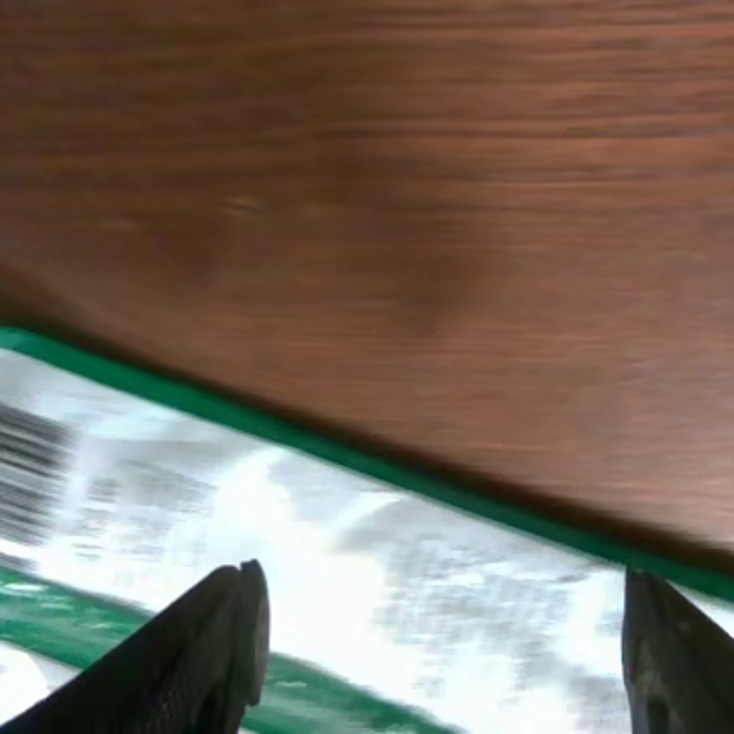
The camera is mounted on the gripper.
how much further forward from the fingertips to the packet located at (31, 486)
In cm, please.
6 centimetres
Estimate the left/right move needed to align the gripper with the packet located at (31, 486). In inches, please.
left by 4 inches
